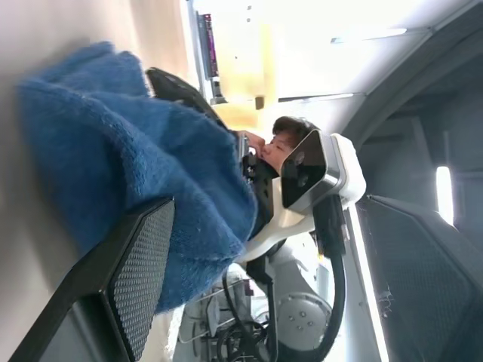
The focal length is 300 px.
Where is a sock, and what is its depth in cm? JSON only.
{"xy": [152, 173], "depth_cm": 9.4}
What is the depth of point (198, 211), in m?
0.11
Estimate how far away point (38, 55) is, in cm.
9.2
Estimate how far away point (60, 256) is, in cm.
9.4
